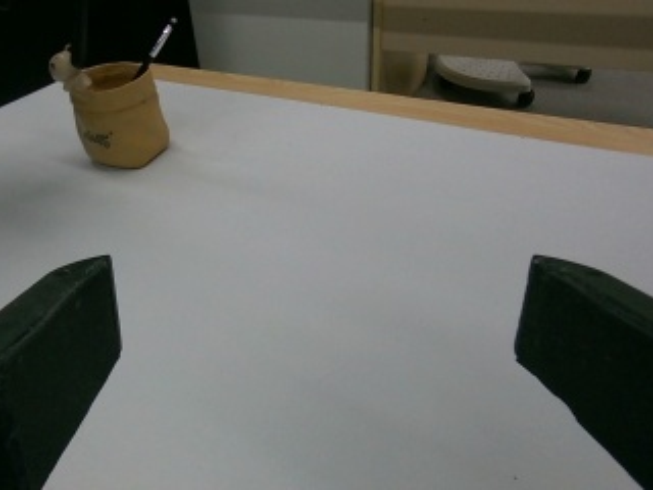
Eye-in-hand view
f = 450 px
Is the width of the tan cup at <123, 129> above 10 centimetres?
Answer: No.
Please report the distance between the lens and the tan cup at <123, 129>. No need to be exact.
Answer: It's roughly 39 centimetres from the lens.
